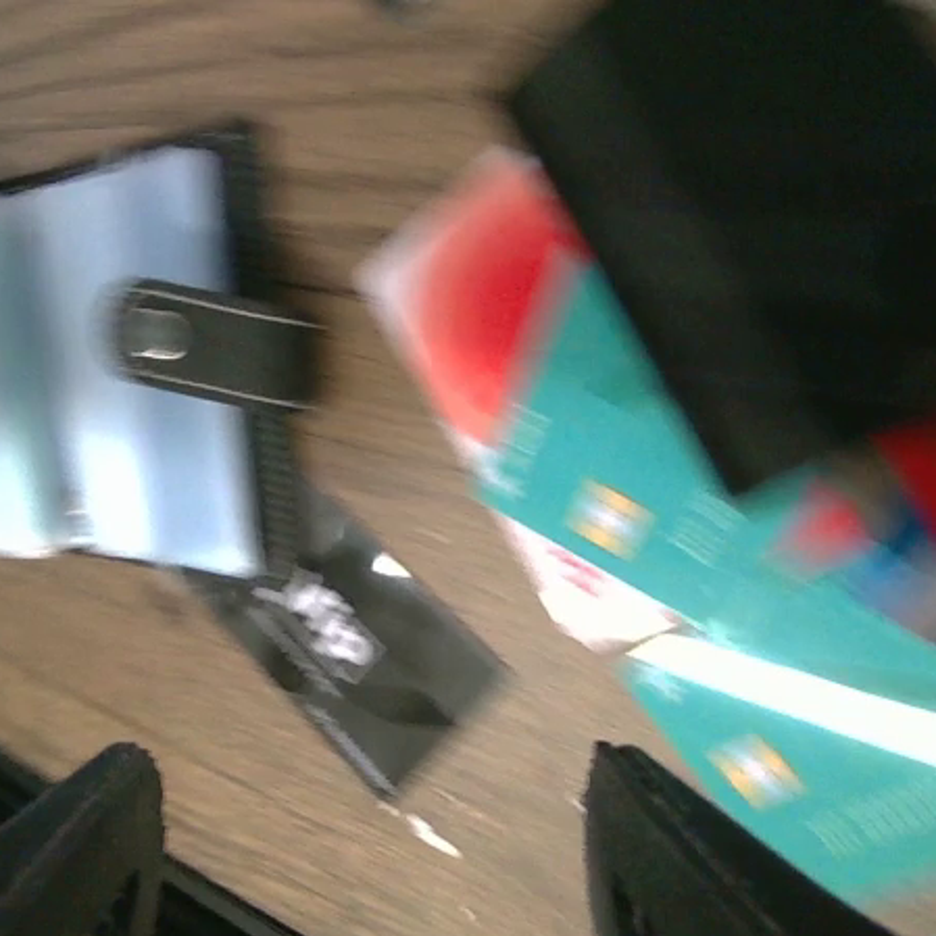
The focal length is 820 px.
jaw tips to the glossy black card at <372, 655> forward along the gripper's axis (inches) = 3.3
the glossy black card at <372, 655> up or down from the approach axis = down
